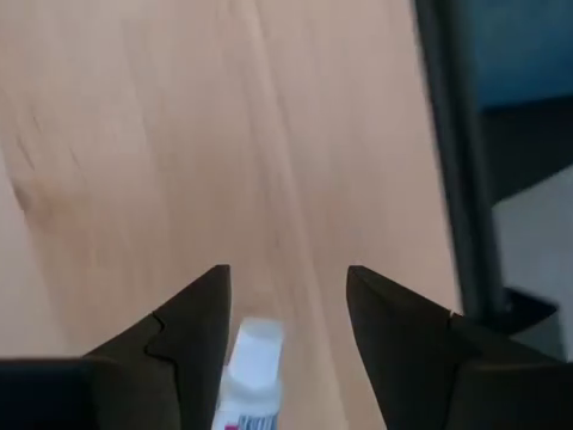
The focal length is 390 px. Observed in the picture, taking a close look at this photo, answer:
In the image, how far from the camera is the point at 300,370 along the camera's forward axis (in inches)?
6.01

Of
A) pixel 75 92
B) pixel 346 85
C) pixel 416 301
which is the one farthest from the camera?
pixel 346 85

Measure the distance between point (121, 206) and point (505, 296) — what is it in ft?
0.531

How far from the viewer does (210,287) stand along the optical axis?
0.089 meters

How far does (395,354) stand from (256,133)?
0.087m

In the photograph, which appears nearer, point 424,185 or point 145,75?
point 145,75

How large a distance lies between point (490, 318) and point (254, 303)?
10.2cm

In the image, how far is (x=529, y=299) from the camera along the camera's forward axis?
0.177 metres

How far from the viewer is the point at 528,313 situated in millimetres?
174

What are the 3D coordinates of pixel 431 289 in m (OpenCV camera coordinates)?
(0.059, 0.031, 0.163)

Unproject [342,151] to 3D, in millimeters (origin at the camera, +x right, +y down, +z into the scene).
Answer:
(20, -24, 145)

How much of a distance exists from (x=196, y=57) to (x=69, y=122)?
47 mm

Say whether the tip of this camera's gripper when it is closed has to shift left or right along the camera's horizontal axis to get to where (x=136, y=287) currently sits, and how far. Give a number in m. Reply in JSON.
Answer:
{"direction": "left", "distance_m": 0.055}

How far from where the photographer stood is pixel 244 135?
13.6cm

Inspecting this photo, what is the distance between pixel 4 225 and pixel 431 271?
0.520 feet

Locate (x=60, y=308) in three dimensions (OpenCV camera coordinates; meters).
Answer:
(-0.079, 0.033, 0.127)

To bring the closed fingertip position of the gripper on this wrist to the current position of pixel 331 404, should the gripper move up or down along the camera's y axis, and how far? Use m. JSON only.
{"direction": "down", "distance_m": 0.057}

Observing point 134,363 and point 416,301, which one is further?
point 416,301

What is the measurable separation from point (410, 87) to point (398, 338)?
104 mm

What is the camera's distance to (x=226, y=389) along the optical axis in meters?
0.135

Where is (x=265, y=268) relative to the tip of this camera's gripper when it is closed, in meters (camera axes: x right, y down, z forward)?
(-0.009, 0.000, 0.034)

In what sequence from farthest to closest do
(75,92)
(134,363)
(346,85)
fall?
(346,85) > (75,92) > (134,363)

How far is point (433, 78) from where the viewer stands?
15.1cm

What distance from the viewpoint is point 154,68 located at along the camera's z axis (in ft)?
0.412

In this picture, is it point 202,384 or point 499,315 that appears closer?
point 202,384

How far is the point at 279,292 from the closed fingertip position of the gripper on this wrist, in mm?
38

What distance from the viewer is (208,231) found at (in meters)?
0.137
